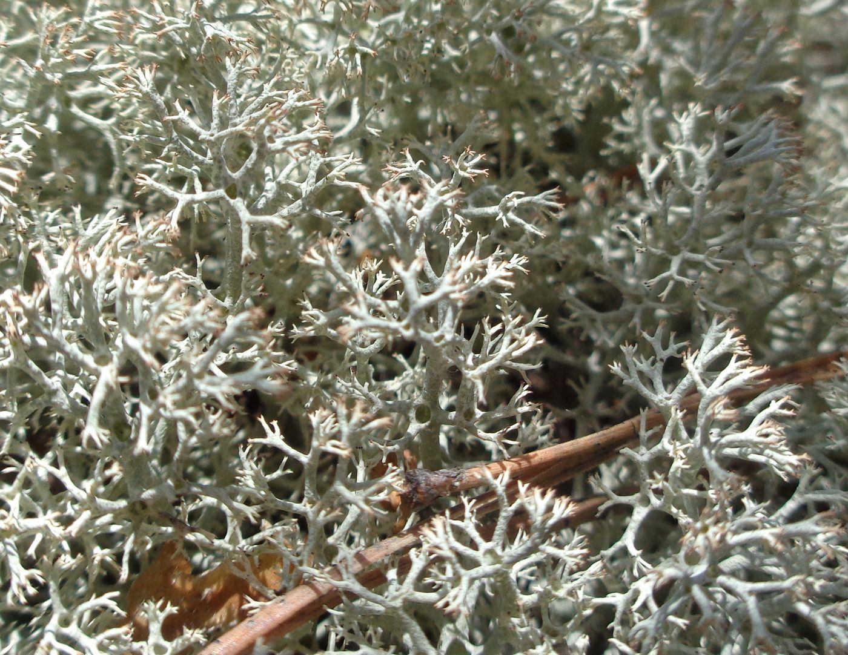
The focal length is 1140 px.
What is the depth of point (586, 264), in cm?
11.1
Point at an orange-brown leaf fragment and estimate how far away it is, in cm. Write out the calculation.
Location: (196, 591)
Edges: (126, 602), (281, 577)
Size in pixels = √((281 - 126)² + (602 - 577)²) = 157 px
Real size ≈ 1.3 cm
Depth = focal length · real size / size in pixels = 1140 · 1.3 / 157 = 9.4 cm
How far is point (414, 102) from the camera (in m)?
0.11
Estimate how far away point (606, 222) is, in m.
0.11
